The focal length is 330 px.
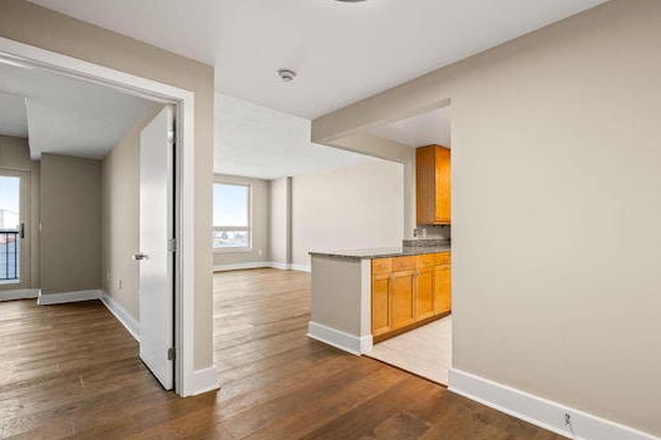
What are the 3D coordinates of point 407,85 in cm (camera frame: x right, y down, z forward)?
(62, -106, 263)

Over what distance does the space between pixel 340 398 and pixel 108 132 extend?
412 centimetres

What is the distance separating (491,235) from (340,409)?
1.47 m

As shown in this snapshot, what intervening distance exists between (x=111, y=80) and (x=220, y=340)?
246cm

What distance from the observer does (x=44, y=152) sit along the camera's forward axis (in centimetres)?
539

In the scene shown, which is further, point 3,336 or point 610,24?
point 3,336

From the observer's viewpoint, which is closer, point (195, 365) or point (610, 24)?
point (610, 24)

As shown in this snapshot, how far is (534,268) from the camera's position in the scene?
189 centimetres

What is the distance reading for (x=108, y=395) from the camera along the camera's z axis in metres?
2.38

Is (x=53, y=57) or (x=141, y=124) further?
(x=141, y=124)

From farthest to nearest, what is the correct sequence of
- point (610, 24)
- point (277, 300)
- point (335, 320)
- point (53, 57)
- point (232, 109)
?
1. point (277, 300)
2. point (232, 109)
3. point (335, 320)
4. point (53, 57)
5. point (610, 24)

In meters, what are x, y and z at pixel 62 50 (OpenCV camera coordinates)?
(-1.47, -0.93, 1.97)

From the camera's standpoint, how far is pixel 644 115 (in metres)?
1.53

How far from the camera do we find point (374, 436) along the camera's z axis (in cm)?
180

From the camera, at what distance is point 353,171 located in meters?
7.67

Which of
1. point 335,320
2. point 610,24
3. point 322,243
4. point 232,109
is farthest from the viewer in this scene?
point 322,243

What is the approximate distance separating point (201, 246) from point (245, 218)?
7.22 meters

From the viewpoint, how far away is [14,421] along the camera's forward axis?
6.84ft

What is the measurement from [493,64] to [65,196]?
20.7ft

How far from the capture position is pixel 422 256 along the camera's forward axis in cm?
375

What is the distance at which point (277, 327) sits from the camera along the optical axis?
12.7 ft

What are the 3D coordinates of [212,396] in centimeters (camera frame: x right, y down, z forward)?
(-79, 120, 231)

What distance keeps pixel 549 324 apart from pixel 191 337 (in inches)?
89.6
